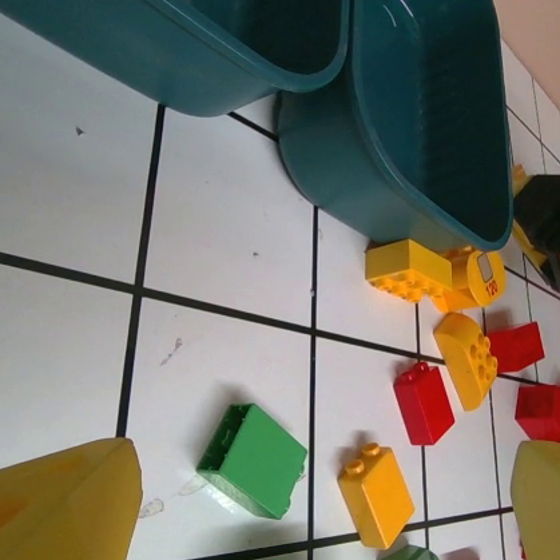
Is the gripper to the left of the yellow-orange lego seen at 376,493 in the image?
Yes
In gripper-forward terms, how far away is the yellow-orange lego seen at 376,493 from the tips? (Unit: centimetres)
About 11.7 centimetres
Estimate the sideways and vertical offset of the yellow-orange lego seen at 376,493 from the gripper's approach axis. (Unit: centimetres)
Right: 2.7 centimetres, down: 14.2 centimetres
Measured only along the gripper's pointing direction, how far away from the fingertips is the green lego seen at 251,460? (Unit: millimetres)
About 86 millimetres
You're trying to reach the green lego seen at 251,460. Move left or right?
Left
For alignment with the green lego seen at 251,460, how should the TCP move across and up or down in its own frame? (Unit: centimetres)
Left: 2.8 centimetres, down: 8.8 centimetres
